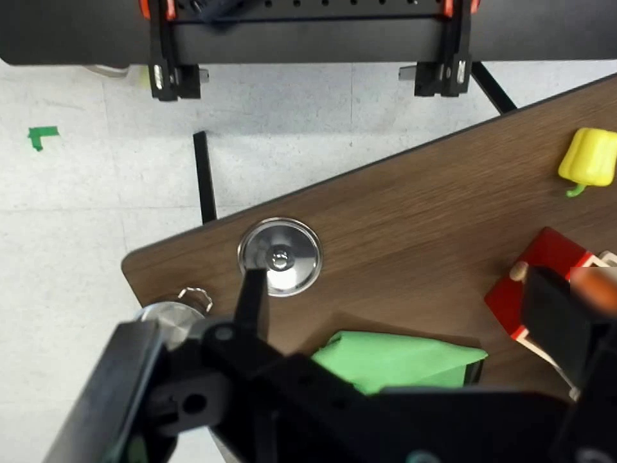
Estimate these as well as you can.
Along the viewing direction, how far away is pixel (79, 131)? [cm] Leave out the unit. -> 125
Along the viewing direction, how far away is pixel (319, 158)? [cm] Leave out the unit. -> 128
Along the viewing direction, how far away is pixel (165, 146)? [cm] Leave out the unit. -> 127
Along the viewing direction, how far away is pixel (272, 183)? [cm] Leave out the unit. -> 130
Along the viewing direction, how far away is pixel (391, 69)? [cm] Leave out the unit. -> 121
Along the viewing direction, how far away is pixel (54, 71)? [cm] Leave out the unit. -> 120
